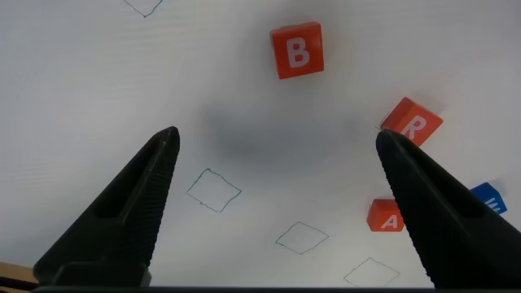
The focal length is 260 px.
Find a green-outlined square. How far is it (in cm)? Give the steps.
Location: (208, 176)
Opposite edges: (197, 179), (228, 203)
Span in pixels = sqrt((228 - 197)^2 + (203 - 179)^2) = 39 px
True span: about 3.8 cm
Depth = focal length * true span / span in pixels = 260 * 3.8 / 39 = 25.3 cm
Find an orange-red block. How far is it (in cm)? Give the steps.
Location: (384, 218)
Opposite edges: (385, 199), (385, 231)
Span in pixels = 231 - 199 = 32 px
True span: about 3.1 cm
Depth = focal length * true span / span in pixels = 260 * 3.1 / 32 = 25.2 cm
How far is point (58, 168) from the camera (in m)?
0.22
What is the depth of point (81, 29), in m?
0.17
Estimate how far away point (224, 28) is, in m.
0.17
